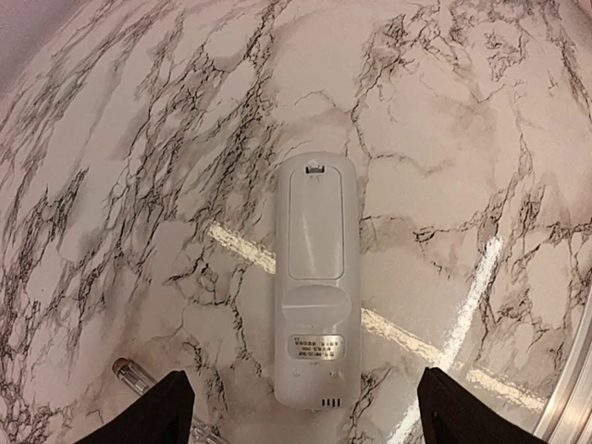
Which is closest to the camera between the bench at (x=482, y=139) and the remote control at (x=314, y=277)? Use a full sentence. Measured from the camera, the closer of the bench at (x=482, y=139) and the remote control at (x=314, y=277) is the remote control.
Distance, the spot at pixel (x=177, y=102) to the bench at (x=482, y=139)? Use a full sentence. The distance from the spot at pixel (x=177, y=102) to the bench at (x=482, y=139) is 23.1cm.
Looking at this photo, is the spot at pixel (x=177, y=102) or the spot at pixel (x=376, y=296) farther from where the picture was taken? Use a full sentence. Of the spot at pixel (x=177, y=102) and the spot at pixel (x=376, y=296), the one with the larger depth is the spot at pixel (x=177, y=102).
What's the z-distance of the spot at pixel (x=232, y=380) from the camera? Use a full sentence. The z-distance from the camera to the spot at pixel (x=232, y=380) is 16.3cm.
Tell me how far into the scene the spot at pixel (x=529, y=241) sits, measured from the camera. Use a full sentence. The spot at pixel (x=529, y=241) appears at a camera distance of 16.1cm.
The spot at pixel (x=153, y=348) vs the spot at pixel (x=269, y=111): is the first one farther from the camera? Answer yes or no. no
